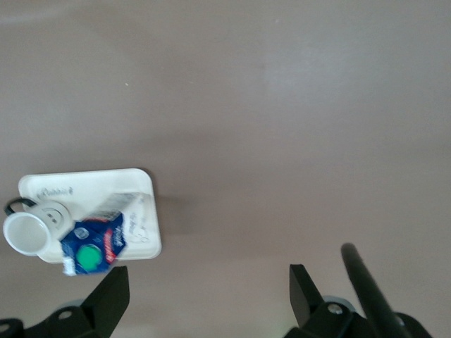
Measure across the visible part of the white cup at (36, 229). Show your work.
Real span ≈ 10.6 cm
Endpoints: (35, 255), (39, 203)
Span in the image = √((39 − 35)² + (255 − 203)²) = 52 px
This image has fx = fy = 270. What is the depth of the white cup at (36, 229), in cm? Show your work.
Depth = focal length × real span / span in the image = 270 × 10.6 / 52 = 55.0 cm
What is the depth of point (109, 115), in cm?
58.0
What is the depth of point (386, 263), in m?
0.64
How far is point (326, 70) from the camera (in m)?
0.54
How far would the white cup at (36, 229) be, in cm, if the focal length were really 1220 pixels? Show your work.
Depth = focal length × real span / span in the image = 1220 × 10.6 / 52 = 248.7 cm
